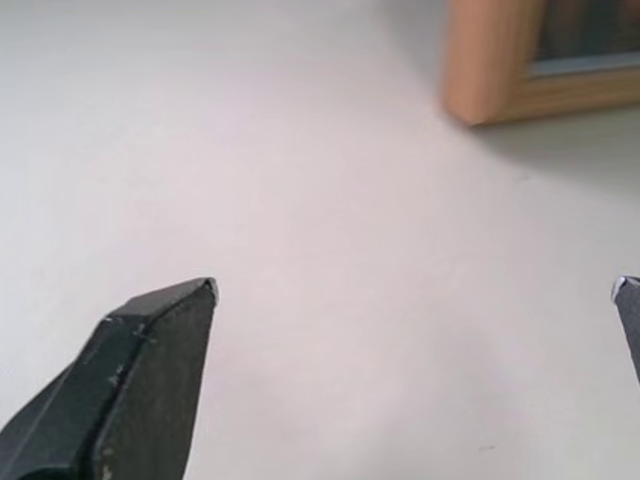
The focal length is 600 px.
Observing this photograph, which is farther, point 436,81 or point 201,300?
point 436,81

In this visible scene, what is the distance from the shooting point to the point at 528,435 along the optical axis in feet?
0.451

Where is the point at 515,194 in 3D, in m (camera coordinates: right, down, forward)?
(0.065, -0.015, 0.197)

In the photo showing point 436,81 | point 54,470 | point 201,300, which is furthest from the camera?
point 436,81

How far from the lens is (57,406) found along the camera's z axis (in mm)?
65

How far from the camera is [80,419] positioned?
63 millimetres

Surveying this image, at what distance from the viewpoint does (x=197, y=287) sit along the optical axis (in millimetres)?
95

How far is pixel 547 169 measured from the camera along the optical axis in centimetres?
20.6

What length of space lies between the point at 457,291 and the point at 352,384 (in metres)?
0.044

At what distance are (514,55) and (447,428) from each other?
0.130m

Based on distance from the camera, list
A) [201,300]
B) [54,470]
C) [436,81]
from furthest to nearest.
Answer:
[436,81] → [201,300] → [54,470]

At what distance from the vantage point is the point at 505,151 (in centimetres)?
21.1

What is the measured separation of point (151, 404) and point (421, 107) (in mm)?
177

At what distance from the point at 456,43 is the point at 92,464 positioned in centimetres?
19.2

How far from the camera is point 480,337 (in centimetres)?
15.6

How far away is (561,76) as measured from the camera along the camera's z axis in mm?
214

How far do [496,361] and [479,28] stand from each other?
114 mm

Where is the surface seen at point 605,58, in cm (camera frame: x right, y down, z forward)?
(10.7, -6.8, 22.0)

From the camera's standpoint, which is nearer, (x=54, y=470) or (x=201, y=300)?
(x=54, y=470)

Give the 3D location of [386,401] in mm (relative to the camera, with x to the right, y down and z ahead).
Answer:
(16, 38, 140)

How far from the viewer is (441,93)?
0.229 m

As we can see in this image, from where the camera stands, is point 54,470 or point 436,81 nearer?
point 54,470
